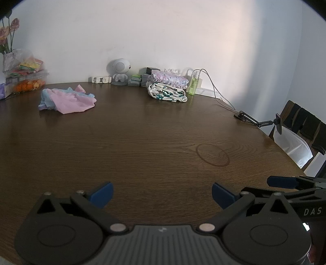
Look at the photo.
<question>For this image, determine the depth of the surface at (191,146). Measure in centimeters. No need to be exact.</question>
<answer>I'd estimate 32 cm.</answer>
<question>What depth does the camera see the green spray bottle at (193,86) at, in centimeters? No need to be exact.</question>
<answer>It's 71 cm away.</answer>
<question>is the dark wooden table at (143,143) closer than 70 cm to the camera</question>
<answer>yep</answer>
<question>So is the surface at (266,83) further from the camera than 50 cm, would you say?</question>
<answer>yep</answer>
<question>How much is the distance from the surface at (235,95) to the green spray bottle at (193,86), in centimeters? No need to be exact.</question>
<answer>The distance is about 37 cm.</answer>
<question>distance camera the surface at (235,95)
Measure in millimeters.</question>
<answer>Somewhere near 876 mm.</answer>
